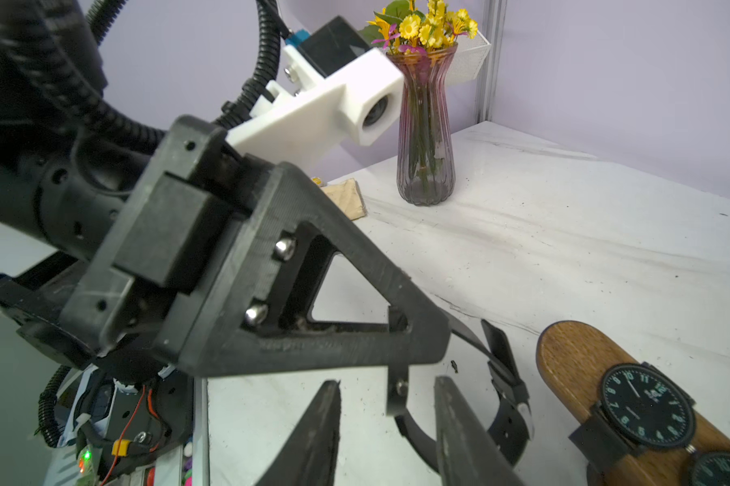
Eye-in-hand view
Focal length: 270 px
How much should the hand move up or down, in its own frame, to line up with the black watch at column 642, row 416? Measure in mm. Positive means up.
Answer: -61
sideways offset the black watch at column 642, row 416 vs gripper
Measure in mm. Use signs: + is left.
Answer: -140
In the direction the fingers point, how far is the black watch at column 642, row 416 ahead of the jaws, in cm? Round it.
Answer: 3
